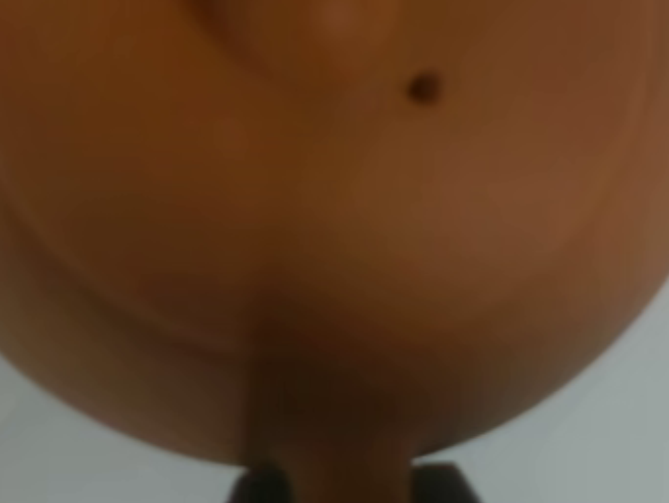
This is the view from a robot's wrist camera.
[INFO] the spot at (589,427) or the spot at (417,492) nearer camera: The spot at (417,492)
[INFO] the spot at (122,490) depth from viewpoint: 0.408 meters
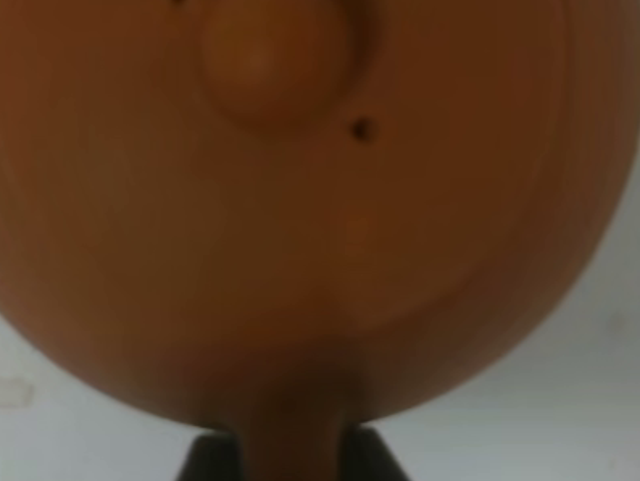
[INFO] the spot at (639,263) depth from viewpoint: 0.187 meters
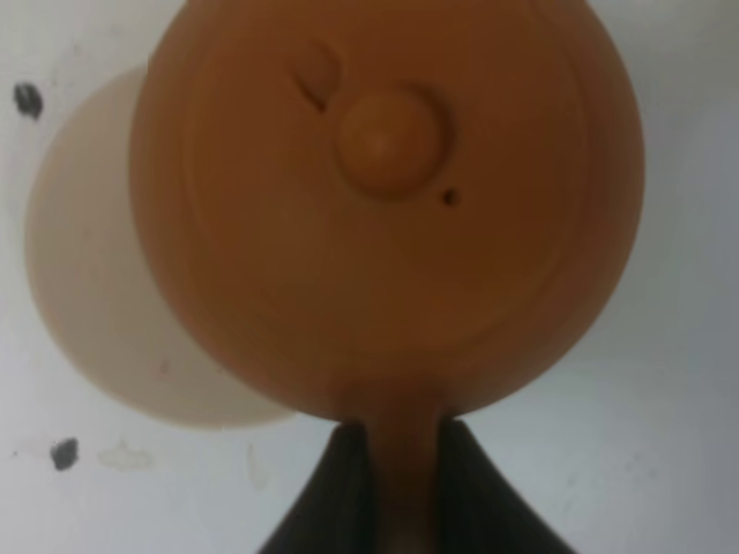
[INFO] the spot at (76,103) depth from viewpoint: 0.211 meters
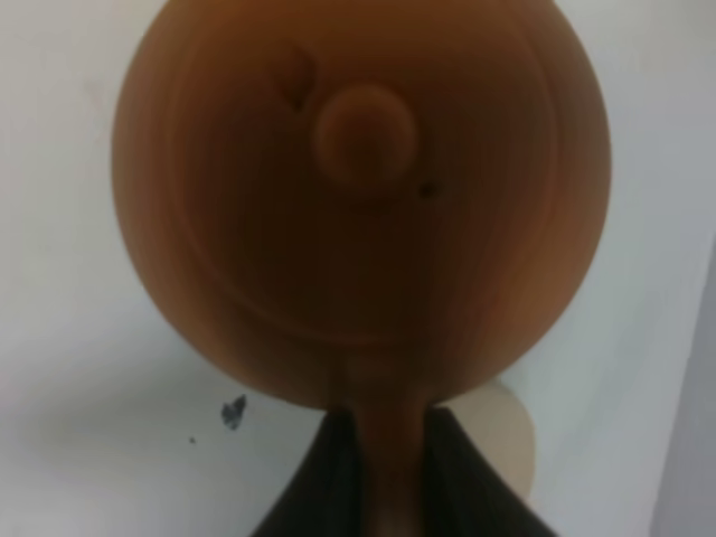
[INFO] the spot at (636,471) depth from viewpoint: 0.391 meters
